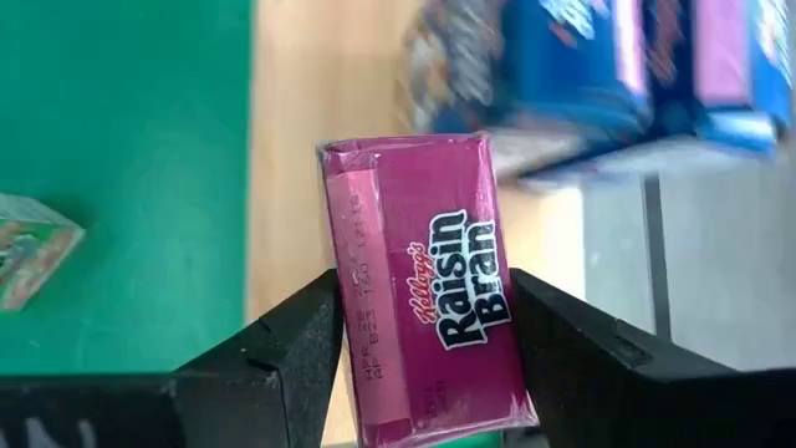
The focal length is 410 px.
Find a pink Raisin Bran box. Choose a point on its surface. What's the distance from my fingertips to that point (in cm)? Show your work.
Where the fingertips would meet: pixel (435, 291), depth ≈ 10.9 cm
Pink Raisin Bran box: pixel (440, 392), depth ≈ 8.9 cm
Forward = object depth − fingertip depth = 8.9 − 10.9 = -2.0 cm
Right of the fingertips ≈ -0.1 cm
Down from the fingertips ≈ 1.9 cm
Distance = √(forward² + right² + down²) = √((-2.0)² + (-0.1)² + 1.9²) = 2.8 cm
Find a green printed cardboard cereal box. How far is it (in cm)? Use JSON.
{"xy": [40, 235], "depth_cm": 25.2}
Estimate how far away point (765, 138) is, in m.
0.128
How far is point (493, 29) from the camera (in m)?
0.120
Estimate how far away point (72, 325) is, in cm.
30.0
